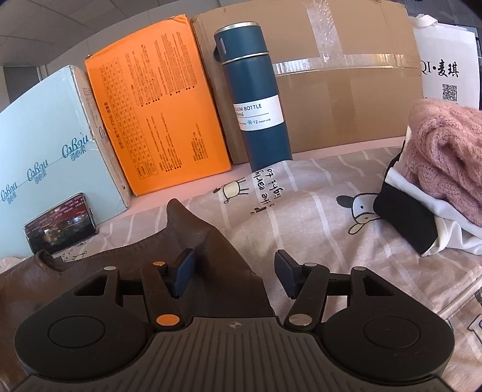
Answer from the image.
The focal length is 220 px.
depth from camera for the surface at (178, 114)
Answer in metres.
Roughly 0.336 m.
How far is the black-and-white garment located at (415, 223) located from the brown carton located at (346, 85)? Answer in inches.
Roughly 10.7 in.
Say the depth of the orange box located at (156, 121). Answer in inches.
Roughly 13.3 in.
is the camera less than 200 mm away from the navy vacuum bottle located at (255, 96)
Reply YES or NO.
NO.
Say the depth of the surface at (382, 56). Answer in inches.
Roughly 10.5 in.
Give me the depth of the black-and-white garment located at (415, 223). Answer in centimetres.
Roughly 14.0 cm.
